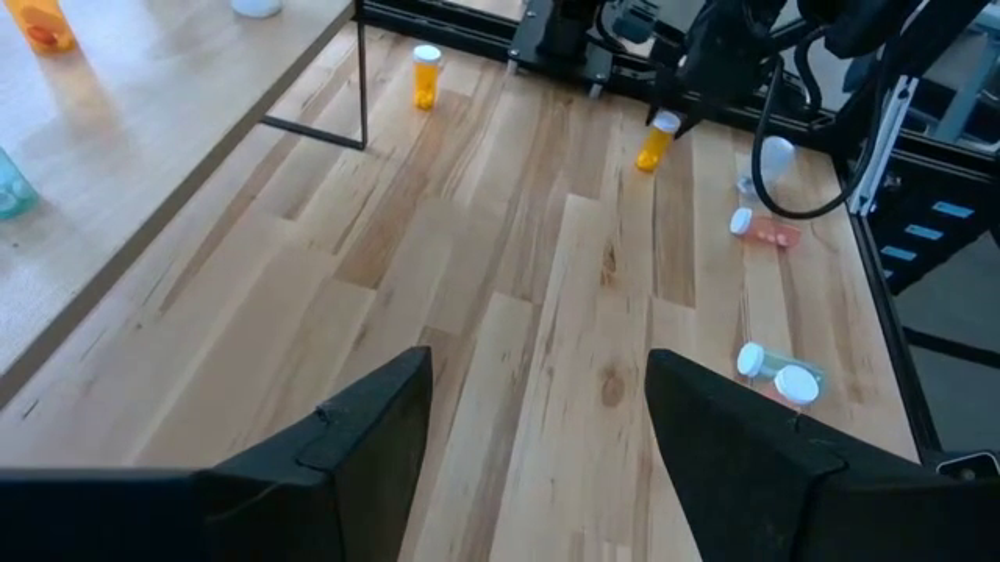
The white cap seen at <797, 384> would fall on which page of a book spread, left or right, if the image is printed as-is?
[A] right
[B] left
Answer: A
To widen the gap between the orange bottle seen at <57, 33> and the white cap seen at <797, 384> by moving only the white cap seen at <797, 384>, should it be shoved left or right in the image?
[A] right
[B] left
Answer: A
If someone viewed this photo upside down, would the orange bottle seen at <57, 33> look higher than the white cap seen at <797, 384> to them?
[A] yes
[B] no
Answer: B
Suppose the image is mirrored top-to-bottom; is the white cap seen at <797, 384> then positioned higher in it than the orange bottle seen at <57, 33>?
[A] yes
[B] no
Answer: A
